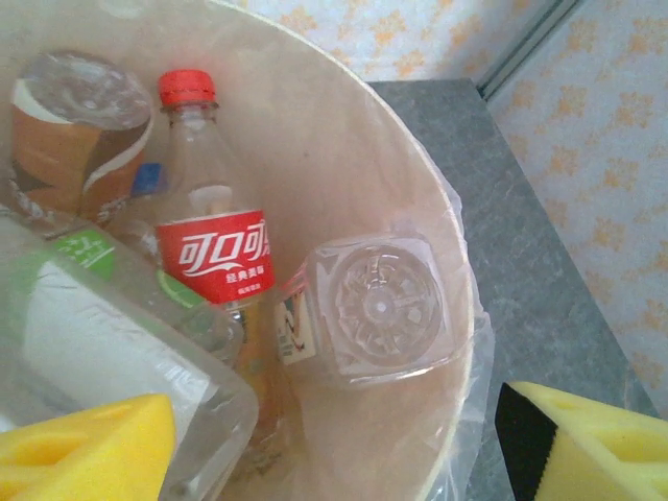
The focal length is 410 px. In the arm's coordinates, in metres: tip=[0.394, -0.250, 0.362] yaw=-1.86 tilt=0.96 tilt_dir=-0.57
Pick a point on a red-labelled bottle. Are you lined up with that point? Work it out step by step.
Red-labelled bottle: pixel (214, 256)
Where the gripper would land if it went straight down: (262, 422)
Error right in the image ~ -0.024 m
Error up in the image ~ 0.081 m
Image right, in the arm's axes = (cos(yaw), sin(yaw)) = (cos(-1.86), sin(-1.86)) = (-0.285, -0.958)
Image up, in the arm's axes = (-sin(yaw), cos(yaw)) = (0.958, -0.285)
Move = error right * image right + error up * image up = -0.024 * (-0.285, -0.958) + 0.081 * (0.958, -0.285) = (0.084, 0.000) m
Goal = tip + move = (0.394, -0.250) + (0.084, 0.000) = (0.478, -0.250) m
Distance to move = sqrt(0.084**2 + 0.000**2) = 0.084 m
Lined up (within 0.02 m)? 0.084 >= 0.02, so no
